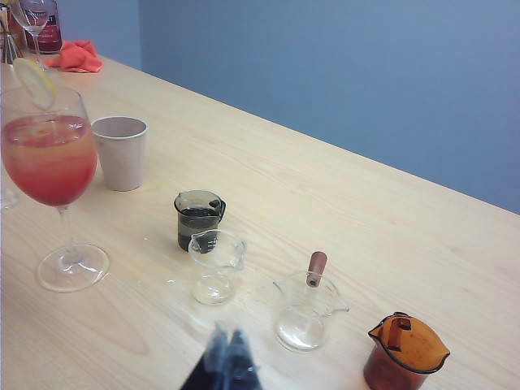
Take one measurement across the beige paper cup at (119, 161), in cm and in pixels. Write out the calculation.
Physical size ≈ 11.1 cm
Endpoints: (119, 116), (119, 190)
Size in the image = 190 − 116 = 74 px
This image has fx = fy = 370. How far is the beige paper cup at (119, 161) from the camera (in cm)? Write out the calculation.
Distance = focal length × physical size ÷ size in the image = 370 × 11.1 ÷ 74 = 55.5 cm
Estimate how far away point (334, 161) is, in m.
0.738
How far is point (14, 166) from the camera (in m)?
0.316
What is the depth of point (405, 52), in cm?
129.8
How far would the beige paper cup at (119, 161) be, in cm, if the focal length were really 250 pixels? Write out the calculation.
Distance = focal length × physical size ÷ size in the image = 250 × 11.1 ÷ 74 = 37.5 cm
